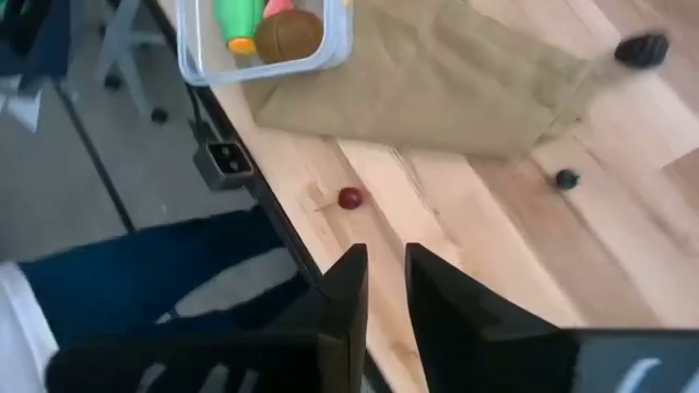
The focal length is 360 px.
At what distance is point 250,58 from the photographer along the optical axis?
352 millimetres

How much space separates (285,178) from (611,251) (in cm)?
29.2

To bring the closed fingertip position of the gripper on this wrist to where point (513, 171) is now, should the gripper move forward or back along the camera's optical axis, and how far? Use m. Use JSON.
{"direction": "forward", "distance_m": 0.169}

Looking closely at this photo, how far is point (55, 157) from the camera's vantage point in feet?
6.920

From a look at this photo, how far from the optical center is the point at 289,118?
0.354 meters

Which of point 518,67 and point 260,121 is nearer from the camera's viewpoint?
point 518,67

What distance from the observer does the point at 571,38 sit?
252 mm

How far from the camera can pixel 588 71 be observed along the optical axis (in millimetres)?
246

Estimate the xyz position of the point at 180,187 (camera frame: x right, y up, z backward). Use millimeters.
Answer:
(-816, 48, -1634)

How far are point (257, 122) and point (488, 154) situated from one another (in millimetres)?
234

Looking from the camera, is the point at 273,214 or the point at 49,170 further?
the point at 49,170

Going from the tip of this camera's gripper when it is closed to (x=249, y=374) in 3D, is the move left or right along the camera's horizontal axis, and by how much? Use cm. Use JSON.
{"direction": "left", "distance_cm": 2.2}

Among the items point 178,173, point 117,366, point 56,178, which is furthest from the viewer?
point 56,178

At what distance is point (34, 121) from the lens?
2167 mm

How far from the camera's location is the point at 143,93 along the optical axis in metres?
1.683

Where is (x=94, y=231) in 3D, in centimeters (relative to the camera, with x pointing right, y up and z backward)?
(-149.4, -19.6, -199.7)

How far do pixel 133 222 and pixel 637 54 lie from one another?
2.095m

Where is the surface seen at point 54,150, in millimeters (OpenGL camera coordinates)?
(-1814, 285, -2099)

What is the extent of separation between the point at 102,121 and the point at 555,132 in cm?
221.9

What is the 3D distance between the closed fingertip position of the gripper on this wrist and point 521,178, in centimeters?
20.7

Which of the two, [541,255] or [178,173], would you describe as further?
[178,173]

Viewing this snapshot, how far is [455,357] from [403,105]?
26.4cm

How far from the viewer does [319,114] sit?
0.339 meters

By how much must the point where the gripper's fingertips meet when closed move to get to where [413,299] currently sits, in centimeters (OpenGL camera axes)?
(0.4, -0.9, 1.5)

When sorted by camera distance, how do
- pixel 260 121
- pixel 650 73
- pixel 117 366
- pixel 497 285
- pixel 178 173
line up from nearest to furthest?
pixel 117 366
pixel 650 73
pixel 497 285
pixel 260 121
pixel 178 173

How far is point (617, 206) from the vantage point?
0.824 ft

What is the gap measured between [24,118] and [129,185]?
1.101 m
